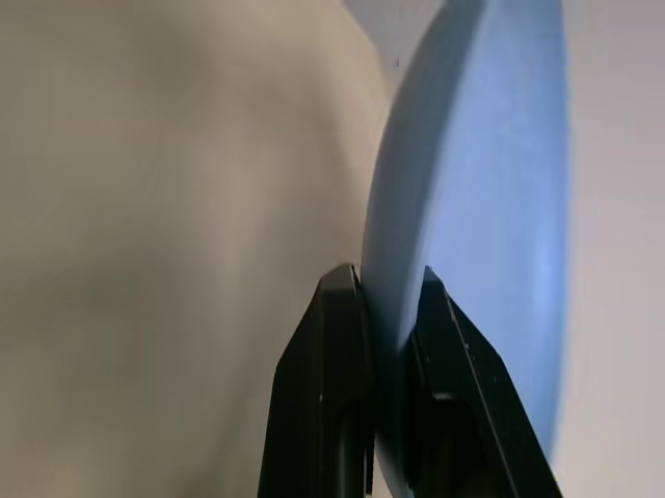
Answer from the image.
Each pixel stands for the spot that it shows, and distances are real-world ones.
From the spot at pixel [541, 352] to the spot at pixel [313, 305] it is 20.3 cm.
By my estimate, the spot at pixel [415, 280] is 6.6 cm from the camera.
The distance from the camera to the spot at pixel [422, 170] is 6.7 cm.
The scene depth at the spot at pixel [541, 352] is 22.6 cm.
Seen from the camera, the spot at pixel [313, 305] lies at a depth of 7.1 cm.
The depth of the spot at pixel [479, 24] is 7.2 cm.
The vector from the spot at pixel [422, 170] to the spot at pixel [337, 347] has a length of 3.1 cm.
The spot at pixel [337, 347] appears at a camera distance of 6.2 cm.
